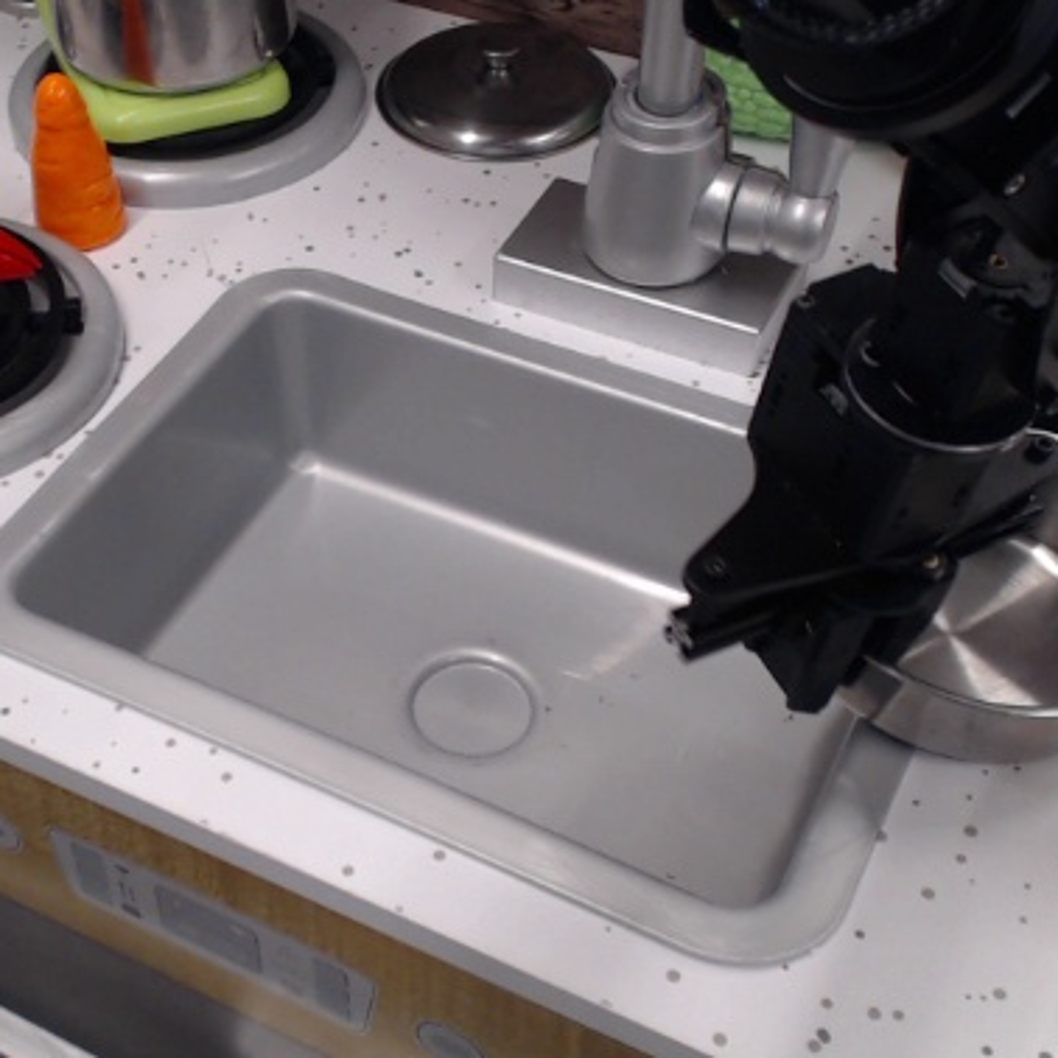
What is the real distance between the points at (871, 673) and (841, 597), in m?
0.045
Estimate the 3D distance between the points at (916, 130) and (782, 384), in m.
0.126
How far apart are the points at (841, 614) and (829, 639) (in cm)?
0.9
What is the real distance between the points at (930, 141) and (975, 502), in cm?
14.6
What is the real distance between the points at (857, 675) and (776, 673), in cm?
2.1
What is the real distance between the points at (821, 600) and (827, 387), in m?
0.052
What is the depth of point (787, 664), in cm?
42.7
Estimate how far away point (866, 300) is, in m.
0.371
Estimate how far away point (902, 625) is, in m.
0.411
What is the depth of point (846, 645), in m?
0.404
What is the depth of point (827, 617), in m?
0.390
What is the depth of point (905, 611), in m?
0.406
